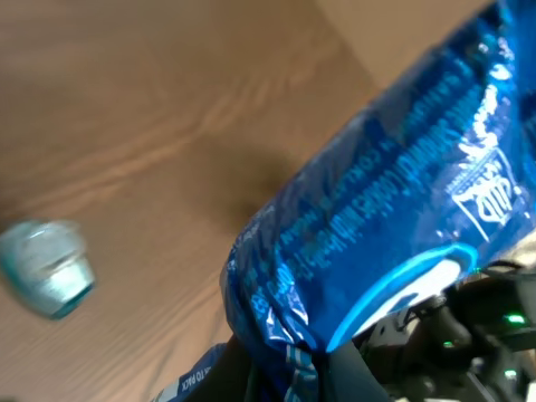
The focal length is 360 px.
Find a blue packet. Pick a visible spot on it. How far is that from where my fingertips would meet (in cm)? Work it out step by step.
Where the fingertips would meet: at (278, 330), depth ≈ 9.5 cm
Blue packet: at (434, 180), depth ≈ 6.9 cm
Forward = object depth − fingertip depth = 6.9 − 9.5 = -2.6 cm
Right of the fingertips ≈ 3.0 cm
Down from the fingertips ≈ -3.8 cm
Straight-line distance = √(forward² + right² + down²) = √((-2.6)² + 3.0² + (-3.8)²) = 5.5 cm
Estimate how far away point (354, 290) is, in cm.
7.2
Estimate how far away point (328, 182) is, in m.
0.077
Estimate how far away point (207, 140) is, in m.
0.523
